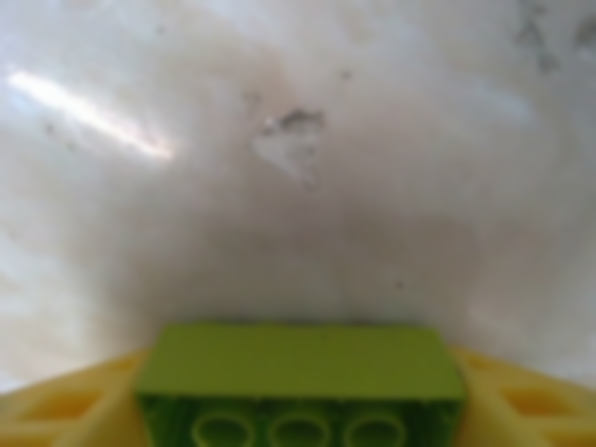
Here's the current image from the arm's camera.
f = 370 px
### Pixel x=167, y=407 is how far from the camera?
8.4 cm

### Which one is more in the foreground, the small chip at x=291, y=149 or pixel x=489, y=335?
the small chip at x=291, y=149

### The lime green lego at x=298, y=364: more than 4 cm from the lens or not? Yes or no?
yes

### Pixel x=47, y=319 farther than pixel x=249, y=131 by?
2.1 cm

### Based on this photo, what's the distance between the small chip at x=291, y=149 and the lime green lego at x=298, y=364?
4.4 cm

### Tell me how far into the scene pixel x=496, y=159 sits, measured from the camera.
7.2 cm

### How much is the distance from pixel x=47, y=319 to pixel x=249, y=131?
7.1 cm

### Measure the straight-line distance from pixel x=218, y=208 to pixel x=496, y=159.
5.7 cm

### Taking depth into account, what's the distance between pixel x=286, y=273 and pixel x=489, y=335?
5.4 cm

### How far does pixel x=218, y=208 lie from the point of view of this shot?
7.7 cm

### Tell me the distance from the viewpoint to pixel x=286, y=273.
8.4 cm

